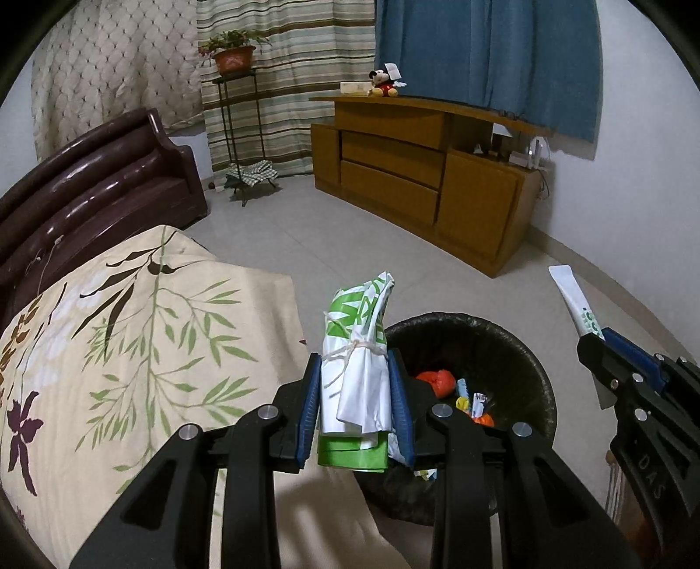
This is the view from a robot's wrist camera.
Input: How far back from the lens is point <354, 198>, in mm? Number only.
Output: 1564
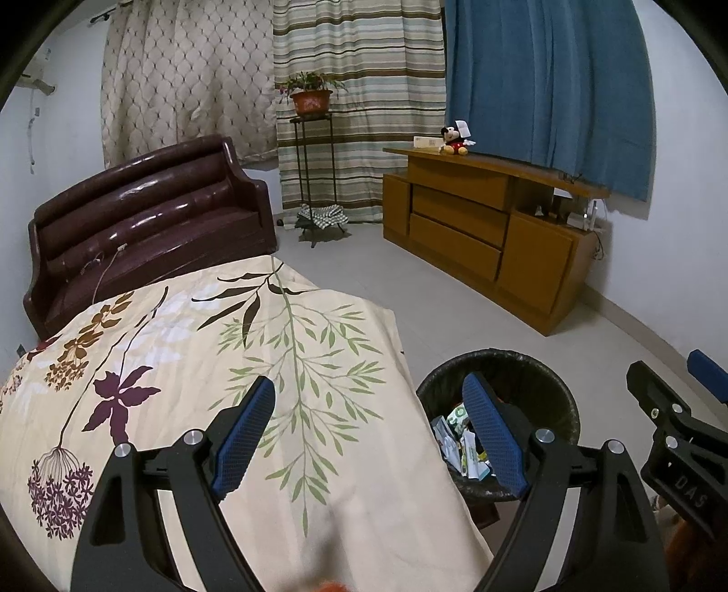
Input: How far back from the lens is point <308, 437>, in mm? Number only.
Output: 205
